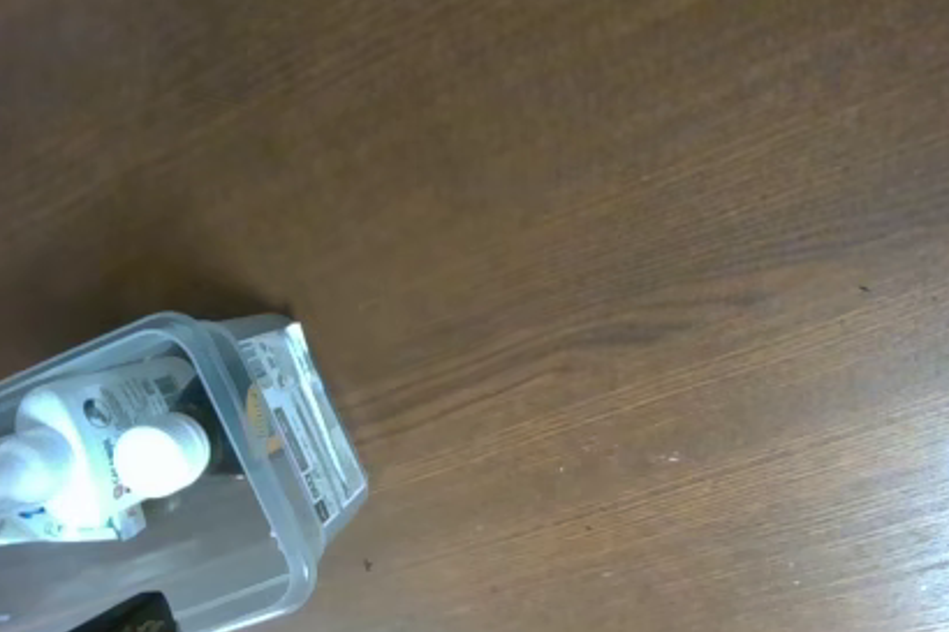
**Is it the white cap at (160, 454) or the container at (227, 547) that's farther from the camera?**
I'd go with the container.

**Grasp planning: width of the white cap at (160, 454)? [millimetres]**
Around 35 millimetres, I'd say.

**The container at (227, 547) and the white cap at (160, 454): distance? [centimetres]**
~16.1 centimetres

